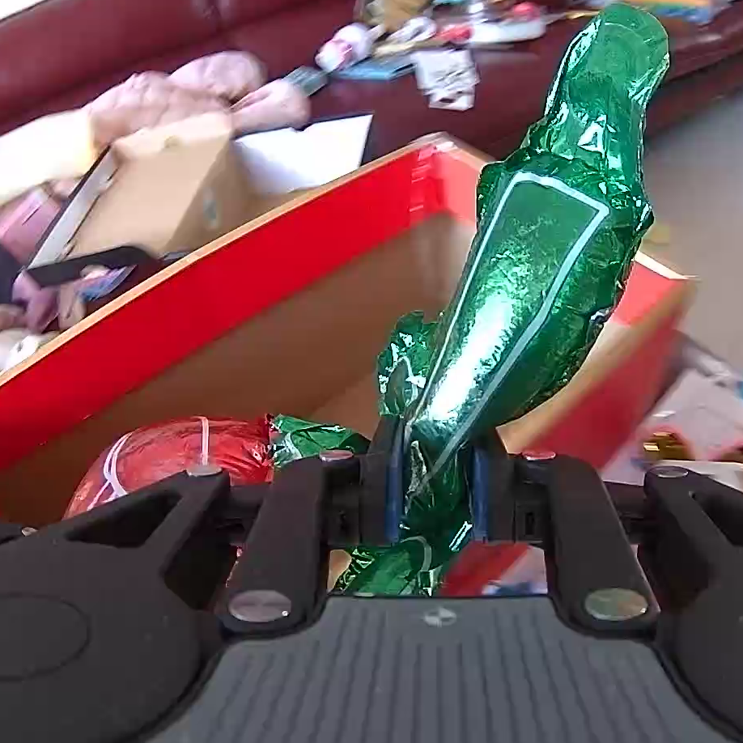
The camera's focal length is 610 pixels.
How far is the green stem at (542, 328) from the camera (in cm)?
11.2
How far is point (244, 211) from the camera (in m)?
0.92
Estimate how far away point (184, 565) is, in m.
0.07
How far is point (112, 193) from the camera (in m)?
0.82
